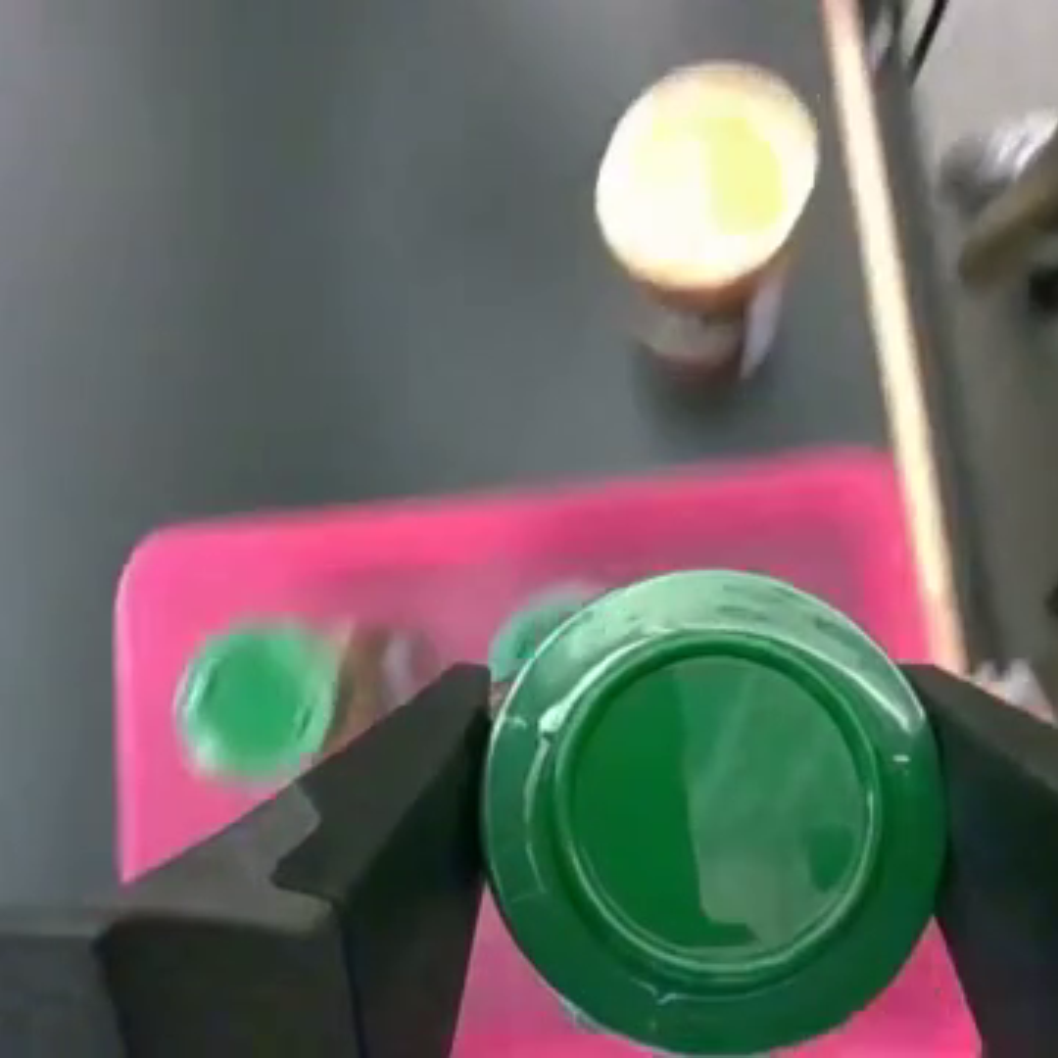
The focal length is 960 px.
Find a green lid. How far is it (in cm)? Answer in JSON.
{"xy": [257, 695], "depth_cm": 26.2}
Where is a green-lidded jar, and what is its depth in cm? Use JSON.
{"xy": [712, 794], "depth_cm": 8.9}
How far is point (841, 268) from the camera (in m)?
0.39
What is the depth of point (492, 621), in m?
0.37
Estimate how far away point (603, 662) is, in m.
0.09
